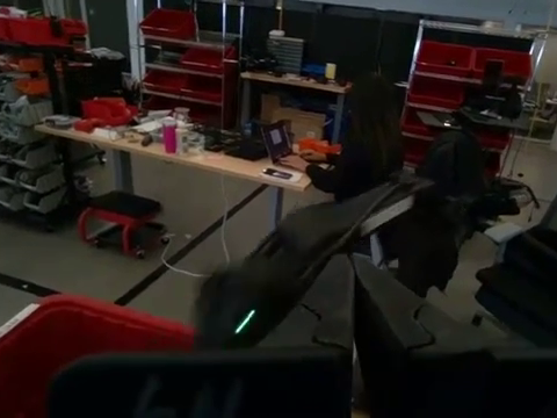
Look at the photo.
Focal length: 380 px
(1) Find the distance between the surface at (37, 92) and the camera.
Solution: 2.31 meters
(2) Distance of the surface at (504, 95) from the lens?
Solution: 3.35 meters
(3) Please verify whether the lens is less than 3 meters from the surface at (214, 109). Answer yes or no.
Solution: no
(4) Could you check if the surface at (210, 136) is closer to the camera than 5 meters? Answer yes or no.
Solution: yes
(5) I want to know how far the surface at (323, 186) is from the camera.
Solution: 1.93 meters
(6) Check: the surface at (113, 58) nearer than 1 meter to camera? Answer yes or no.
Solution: no
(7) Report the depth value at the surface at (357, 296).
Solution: 0.08 meters
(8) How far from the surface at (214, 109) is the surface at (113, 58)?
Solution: 2.01 meters
